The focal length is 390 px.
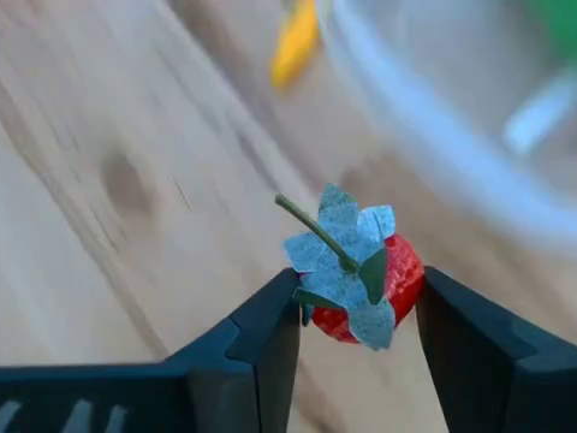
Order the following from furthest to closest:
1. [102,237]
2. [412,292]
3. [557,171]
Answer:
[102,237]
[557,171]
[412,292]

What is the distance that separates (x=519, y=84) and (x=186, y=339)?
0.581 ft

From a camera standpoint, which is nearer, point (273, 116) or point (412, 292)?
point (412, 292)

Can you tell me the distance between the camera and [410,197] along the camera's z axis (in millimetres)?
159

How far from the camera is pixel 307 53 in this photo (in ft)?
0.572

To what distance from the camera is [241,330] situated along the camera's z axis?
7.0 cm

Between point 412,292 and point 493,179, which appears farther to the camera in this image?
point 493,179

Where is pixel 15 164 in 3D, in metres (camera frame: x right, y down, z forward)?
(-0.123, -0.024, 0.187)

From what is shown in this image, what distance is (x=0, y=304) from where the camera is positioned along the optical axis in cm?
17.9

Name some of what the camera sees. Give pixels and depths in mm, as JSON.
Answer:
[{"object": "red strawberry", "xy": [400, 279], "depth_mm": 91}]

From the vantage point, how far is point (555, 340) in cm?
6.2

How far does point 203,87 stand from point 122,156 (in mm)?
48

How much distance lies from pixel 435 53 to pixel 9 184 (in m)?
0.199

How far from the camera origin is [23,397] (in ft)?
0.125

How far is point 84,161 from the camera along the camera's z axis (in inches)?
7.19

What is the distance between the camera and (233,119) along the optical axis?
0.175m

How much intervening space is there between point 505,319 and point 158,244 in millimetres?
140

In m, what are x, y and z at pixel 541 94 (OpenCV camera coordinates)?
(0.108, -0.052, 0.157)
